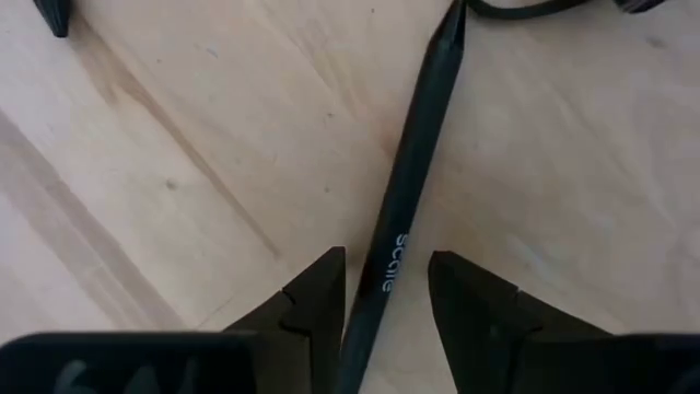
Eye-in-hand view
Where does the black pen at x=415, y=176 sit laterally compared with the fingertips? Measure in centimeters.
0.7 right
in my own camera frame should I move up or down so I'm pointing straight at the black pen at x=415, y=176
up
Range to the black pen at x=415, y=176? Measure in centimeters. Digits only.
9.9
